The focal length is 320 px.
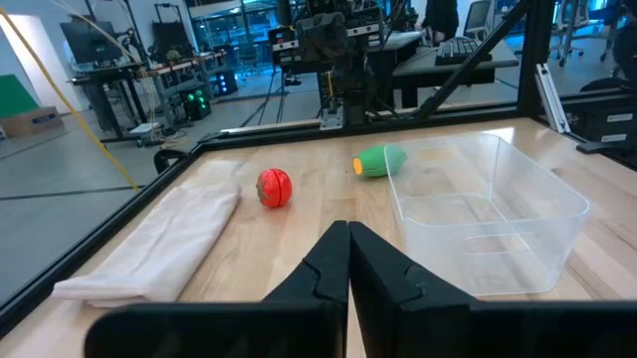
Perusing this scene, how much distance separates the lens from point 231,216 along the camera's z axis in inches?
18.14

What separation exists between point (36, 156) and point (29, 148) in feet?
2.231

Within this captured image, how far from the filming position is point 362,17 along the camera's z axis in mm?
470

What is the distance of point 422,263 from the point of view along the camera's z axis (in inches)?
10.25

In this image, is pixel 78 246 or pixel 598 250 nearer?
pixel 598 250

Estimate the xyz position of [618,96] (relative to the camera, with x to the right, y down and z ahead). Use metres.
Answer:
(0.598, -0.172, 0.642)

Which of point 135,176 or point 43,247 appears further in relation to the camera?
point 135,176

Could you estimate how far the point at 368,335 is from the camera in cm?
8.0

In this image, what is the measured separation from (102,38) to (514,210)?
4.525 m

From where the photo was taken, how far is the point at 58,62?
4.343m

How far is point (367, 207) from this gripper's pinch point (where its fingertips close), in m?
0.328

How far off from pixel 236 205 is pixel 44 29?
17.916 ft

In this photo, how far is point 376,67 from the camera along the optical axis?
964 millimetres

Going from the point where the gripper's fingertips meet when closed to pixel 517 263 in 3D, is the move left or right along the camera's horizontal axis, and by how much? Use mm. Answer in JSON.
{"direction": "right", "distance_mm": 146}

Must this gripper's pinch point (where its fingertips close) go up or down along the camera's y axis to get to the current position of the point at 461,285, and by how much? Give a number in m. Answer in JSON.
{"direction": "down", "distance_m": 0.068}

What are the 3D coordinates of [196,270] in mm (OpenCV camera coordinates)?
(-141, 100, 363)

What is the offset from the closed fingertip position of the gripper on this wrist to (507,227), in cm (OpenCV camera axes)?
(12.7, 1.4, 12.7)

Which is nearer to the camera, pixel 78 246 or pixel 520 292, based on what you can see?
pixel 520 292

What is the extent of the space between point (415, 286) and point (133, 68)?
4.519 metres

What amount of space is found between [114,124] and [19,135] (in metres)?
2.694

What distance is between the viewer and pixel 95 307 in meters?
0.330

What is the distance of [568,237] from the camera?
240 mm

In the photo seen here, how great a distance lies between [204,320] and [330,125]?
0.709 metres

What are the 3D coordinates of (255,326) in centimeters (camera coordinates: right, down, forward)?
(-0.7, 1.6, 3.6)

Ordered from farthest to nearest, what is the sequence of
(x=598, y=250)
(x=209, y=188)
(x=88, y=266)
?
(x=209, y=188) > (x=88, y=266) > (x=598, y=250)

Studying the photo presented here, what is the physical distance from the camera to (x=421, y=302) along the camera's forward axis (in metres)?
0.057

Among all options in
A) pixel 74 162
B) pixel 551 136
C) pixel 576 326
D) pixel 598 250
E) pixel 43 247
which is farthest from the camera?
pixel 74 162
